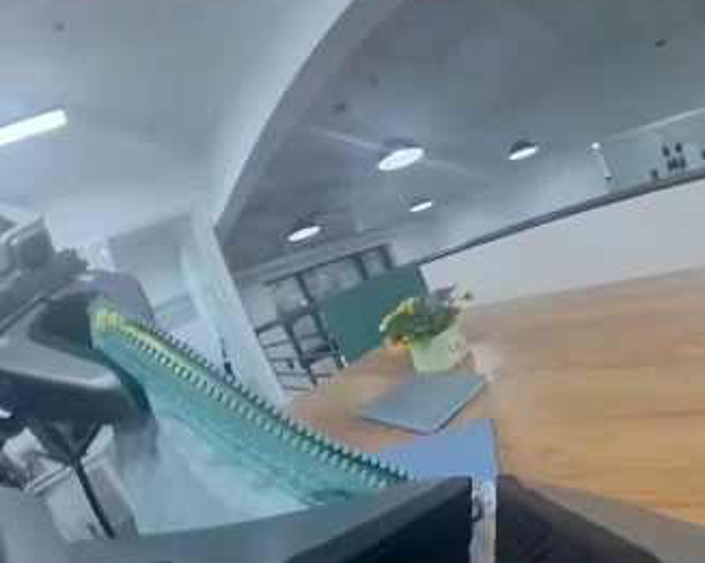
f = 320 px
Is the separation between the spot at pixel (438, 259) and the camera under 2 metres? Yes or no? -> Yes.
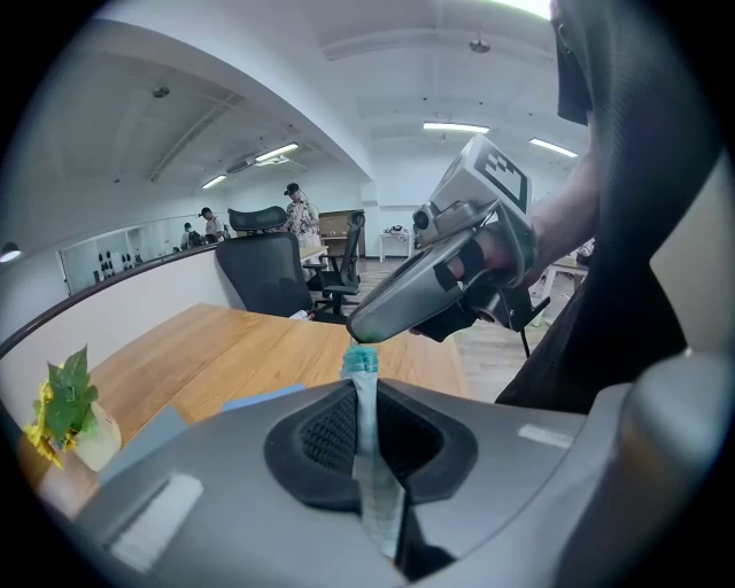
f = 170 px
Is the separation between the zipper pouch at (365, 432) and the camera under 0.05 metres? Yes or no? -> No.
